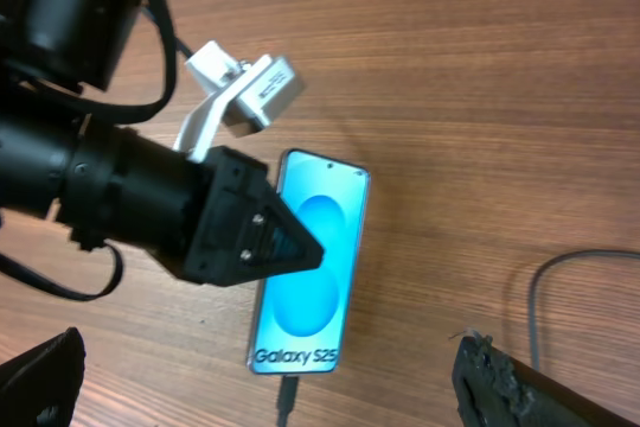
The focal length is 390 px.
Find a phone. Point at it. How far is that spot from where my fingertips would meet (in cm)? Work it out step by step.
Where the fingertips would meet: at (269, 353), depth ≈ 9.5 cm
Phone: at (304, 297), depth ≈ 25.8 cm
Forward = object depth - fingertip depth = 25.8 - 9.5 = 16.3 cm
Right of the fingertips ≈ 2.3 cm
Down from the fingertips ≈ 2.2 cm
Straight-line distance = √(forward² + right² + down²) = √(16.3² + 2.3² + 2.2²) = 16.6 cm
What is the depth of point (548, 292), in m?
0.27
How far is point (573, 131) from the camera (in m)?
0.29
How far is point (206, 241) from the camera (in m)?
0.18
